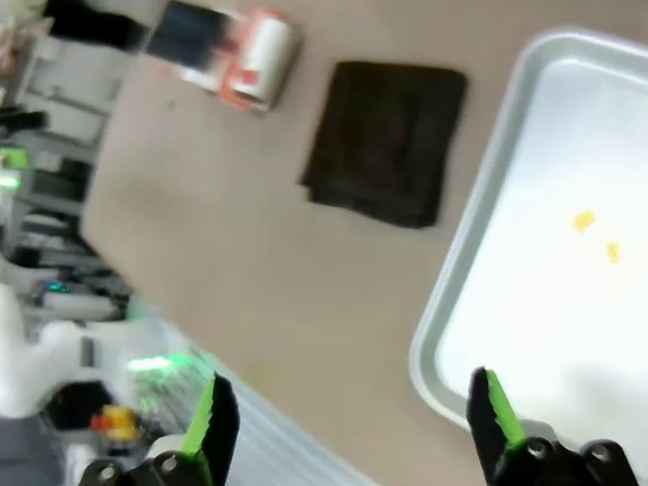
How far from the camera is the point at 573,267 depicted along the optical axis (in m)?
0.32

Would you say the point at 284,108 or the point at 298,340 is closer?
the point at 298,340

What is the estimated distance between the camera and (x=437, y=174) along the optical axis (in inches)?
15.61

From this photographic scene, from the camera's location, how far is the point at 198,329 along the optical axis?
1.894 feet

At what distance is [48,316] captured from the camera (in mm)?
1949

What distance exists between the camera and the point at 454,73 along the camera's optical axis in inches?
15.50

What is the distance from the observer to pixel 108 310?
6.989 feet

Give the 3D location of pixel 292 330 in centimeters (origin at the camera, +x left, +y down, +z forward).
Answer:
(3.6, 9.8, 48.2)

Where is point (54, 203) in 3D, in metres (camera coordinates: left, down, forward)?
(1.318, -0.202, 1.846)

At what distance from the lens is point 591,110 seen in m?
0.32

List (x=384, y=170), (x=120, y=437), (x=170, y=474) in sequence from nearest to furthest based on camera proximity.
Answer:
1. (x=170, y=474)
2. (x=384, y=170)
3. (x=120, y=437)

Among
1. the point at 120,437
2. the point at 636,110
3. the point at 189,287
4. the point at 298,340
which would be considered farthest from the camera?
the point at 120,437

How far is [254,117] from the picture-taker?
1.835ft

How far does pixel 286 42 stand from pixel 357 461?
19.64 inches

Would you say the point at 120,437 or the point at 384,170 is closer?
the point at 384,170

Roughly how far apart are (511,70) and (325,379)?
366mm

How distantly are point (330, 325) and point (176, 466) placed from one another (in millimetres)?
365

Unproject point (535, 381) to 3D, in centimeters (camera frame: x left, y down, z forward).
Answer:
(-17.7, 11.6, 32.4)

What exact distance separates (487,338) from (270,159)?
0.33 metres

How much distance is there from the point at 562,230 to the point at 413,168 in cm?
15.2

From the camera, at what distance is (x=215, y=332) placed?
1.831 feet

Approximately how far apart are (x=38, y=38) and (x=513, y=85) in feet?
6.25

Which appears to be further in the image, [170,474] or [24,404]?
[24,404]
